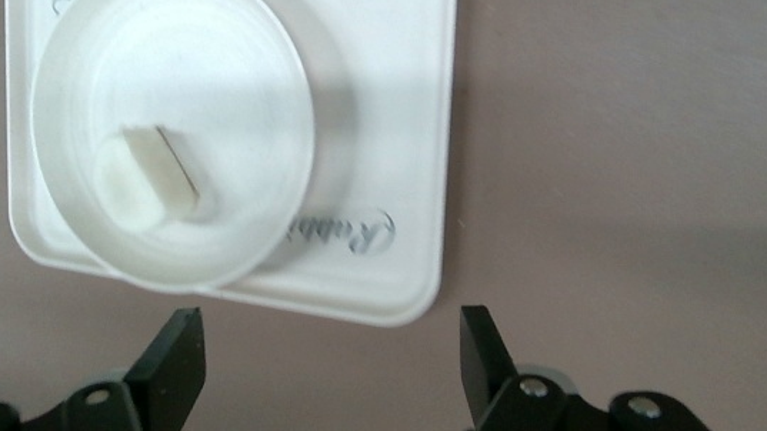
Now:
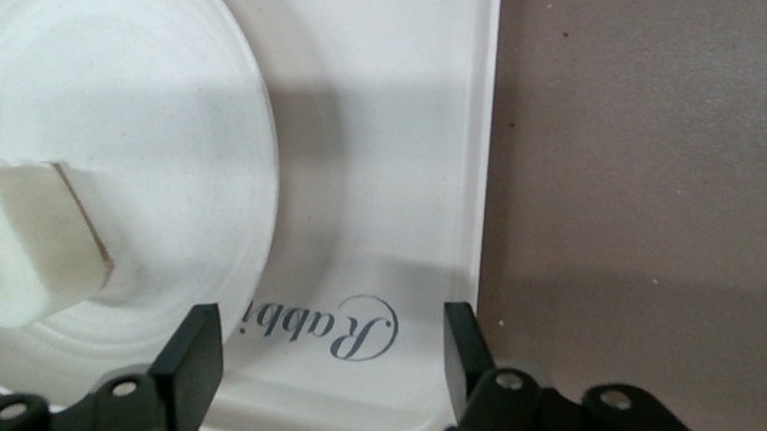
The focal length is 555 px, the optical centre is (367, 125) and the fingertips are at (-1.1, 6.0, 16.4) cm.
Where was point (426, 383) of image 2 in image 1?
[414, 267]
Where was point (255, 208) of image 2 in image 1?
[297, 156]
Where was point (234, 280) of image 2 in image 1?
[284, 203]
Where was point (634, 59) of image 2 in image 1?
[542, 48]
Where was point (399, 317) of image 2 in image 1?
[395, 225]
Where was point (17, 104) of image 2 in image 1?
[127, 86]
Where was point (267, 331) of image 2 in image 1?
[306, 237]
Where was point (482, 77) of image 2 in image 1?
[444, 67]
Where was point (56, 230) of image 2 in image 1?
[163, 171]
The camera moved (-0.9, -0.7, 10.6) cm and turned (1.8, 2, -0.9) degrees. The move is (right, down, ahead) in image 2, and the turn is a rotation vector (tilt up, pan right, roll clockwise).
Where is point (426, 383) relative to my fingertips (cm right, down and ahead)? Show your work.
In image 1: (414, 267)
Lens distortion: small
With the camera's turn undone = (414, 267) rotated by (-1.8, -2, 0.9) degrees = (392, 286)
Disparity in y = 286 − 383 = -97 px
Pixels from centre = 286 − 125 = 161 px
Depth = (focal length × move down − pixels from centre × move ahead) ÷ disparity = (555 × (-0.7) − 161 × 10.6) ÷ (-97) = (-388.5 − 1706.6) ÷ (-97) = -2095.1 ÷ (-97) = 21.6 cm
Right of the camera = (x − centre x) × depth ÷ focal length = (426 − 367) × 21.6 ÷ 555 = 2.3 cm
Down from the camera = (y − centre y) × depth ÷ focal length = (383 − 125) × 21.6 ÷ 555 = 10.0 cm
Offset = (right, down, depth) − fingertips = (2.3, 10.0, 21.6) − (-1.1, 6.0, 16.4) = (3.4, 4.0, 5.2) cm
Between the fingers? no
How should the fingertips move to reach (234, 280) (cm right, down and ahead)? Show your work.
In image 1: (284, 203)
Lens distortion: small
With the camera's turn undone = (284, 203) rotated by (-1.8, -2, 0.9) degrees = (262, 220)
Disparity in y = 220 − 280 = -60 px
Pixels from centre = 220 − 125 = 95 px
Depth = (focal length × move down − pixels from centre × move ahead) ÷ disparity = (555 × (-0.7) − 95 × 10.6) ÷ (-60) = (-388.5 − 1007) ÷ (-60) = -1395.5 ÷ (-60) = 23.3 cm
Right of the camera = (x − centre x) × depth ÷ focal length = (234 − 367) × 23.3 ÷ 555 = -5.6 cm
Down from the camera = (y − centre y) × depth ÷ focal length = (280 − 125) × 23.3 ÷ 555 = 6.5 cm
Offset = (right, down, depth) − fingertips = (-5.6, 6.5, 23.3) − (-1.1, 6.0, 16.4) = (-4.5, 0.5, 6.9) cm
Between the fingers? no
